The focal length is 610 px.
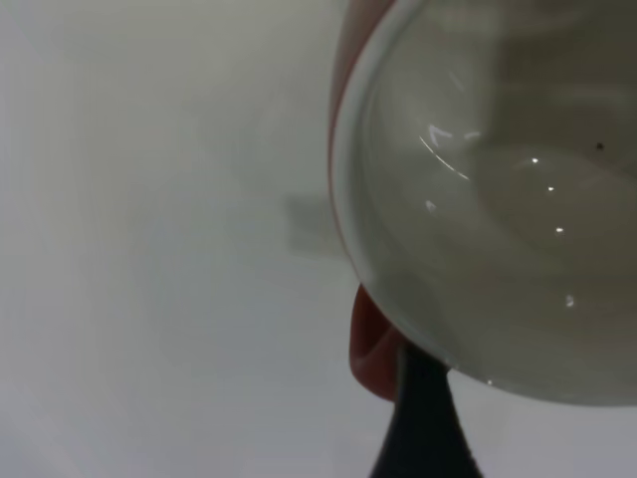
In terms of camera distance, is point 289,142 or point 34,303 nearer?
point 289,142

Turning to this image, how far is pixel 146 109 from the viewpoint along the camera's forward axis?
0.674 feet

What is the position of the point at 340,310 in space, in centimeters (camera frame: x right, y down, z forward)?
(0.6, 2.4, 23.0)

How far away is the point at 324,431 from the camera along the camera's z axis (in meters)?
0.262

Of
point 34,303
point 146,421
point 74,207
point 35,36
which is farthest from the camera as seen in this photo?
point 146,421

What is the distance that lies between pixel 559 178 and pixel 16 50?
18.0 centimetres

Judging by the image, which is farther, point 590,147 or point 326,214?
point 326,214

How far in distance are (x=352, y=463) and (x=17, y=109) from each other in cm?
18.8

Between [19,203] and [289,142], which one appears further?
[19,203]

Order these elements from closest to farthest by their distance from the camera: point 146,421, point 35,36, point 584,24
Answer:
1. point 584,24
2. point 35,36
3. point 146,421

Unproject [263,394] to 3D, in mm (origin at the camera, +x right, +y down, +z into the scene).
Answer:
(-26, 63, 259)

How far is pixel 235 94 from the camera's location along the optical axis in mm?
197

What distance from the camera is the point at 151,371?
0.265 meters

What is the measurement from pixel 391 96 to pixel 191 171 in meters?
0.077

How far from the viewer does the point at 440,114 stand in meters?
0.185

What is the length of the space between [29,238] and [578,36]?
8.15 inches

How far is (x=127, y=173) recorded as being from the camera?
219 mm

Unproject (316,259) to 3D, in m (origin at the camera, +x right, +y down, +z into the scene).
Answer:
(-0.003, 0.005, 0.221)

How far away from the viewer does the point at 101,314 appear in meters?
0.254

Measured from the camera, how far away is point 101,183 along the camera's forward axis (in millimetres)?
223

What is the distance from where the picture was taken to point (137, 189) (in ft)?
0.728

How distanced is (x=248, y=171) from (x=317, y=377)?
91 mm

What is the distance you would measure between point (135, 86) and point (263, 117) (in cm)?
4.4
